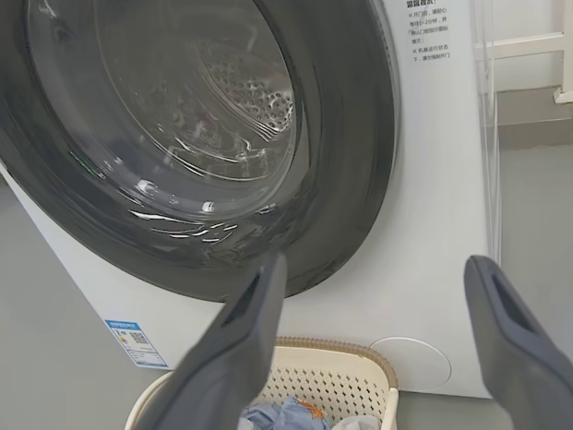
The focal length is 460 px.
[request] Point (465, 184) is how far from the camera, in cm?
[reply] Roughly 37cm from the viewpoint.
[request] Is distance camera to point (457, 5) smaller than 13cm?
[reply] no
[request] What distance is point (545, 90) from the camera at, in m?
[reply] Looks like 1.08m.
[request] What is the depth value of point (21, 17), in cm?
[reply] That's 46cm.
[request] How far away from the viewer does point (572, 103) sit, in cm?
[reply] It's 102cm away.
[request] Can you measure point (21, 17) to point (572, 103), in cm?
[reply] Just about 112cm.
